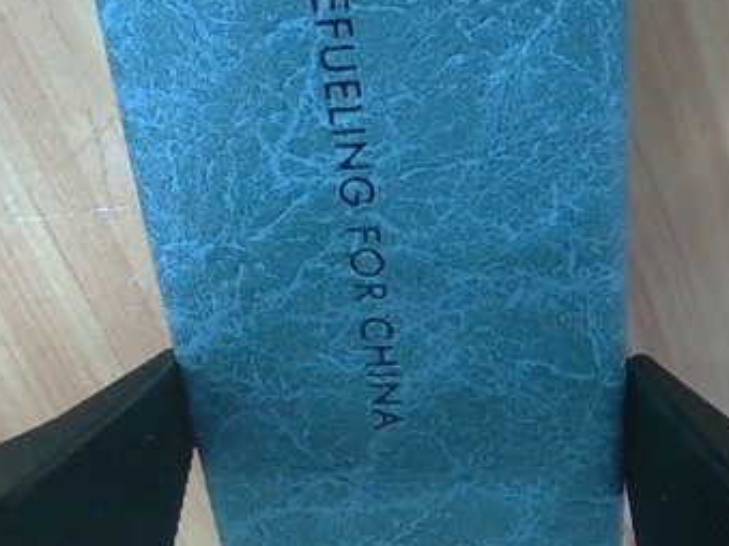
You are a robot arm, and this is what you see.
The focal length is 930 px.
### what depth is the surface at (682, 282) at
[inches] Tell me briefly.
Estimated at 6.2 inches.

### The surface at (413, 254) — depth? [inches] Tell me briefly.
Somewhere near 4.9 inches.

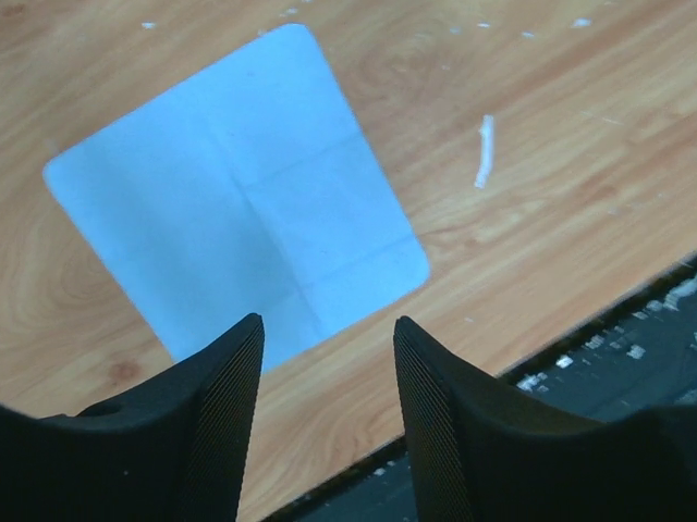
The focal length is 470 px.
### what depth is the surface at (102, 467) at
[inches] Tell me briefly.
Estimated at 1.9 inches.

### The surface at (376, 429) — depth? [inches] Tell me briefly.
Somewhere near 10.1 inches.

